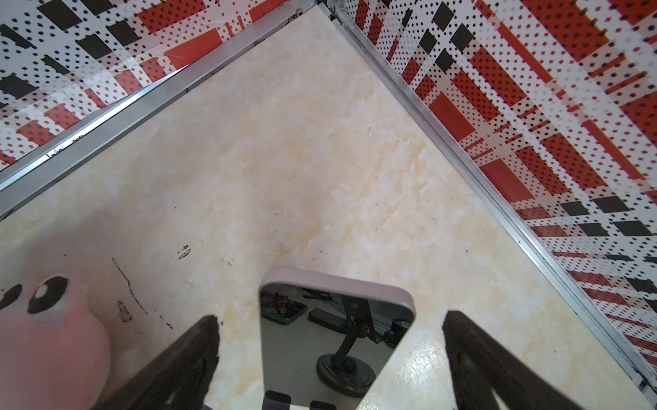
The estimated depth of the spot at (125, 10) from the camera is 23.0 cm.
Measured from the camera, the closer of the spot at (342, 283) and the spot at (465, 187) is the spot at (342, 283).
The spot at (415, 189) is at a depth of 28.1 cm.
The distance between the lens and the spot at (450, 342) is 9.1 cm.
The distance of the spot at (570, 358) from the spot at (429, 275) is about 19.0 cm.
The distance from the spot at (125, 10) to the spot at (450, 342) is 36.7 cm.
